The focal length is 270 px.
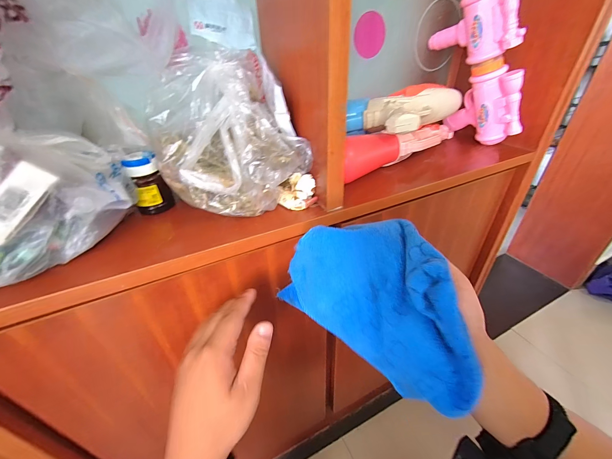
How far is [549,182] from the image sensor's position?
46.90 inches

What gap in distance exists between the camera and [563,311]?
1067 mm

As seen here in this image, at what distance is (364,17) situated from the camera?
0.44 meters

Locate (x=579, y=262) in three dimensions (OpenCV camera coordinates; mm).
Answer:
(1195, 144, 1163)

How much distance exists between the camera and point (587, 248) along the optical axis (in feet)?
3.70

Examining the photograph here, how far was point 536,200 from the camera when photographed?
4.135 feet

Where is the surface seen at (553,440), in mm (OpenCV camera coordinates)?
(218, 185, 234)

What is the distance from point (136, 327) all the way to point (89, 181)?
17.7 cm

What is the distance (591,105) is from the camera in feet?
3.28

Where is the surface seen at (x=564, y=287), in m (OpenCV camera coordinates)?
(1.174, 0.263, 1.212)

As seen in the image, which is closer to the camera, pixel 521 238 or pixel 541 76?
pixel 541 76

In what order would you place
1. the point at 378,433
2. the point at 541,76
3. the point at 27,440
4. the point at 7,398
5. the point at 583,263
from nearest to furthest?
the point at 7,398, the point at 27,440, the point at 541,76, the point at 378,433, the point at 583,263

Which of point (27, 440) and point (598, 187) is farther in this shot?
point (598, 187)

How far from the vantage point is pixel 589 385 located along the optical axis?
88.8 cm

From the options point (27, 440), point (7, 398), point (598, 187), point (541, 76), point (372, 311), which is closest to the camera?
point (372, 311)

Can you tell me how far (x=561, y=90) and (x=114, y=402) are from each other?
2.684 ft

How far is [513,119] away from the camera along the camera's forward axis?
458 millimetres

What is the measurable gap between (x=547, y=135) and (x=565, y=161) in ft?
3.06

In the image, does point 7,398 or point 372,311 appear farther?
point 7,398

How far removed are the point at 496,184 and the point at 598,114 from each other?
92.2 cm

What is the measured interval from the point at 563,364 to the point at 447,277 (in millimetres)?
1153

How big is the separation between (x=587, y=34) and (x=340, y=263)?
0.51 m

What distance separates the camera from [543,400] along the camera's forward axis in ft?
0.80
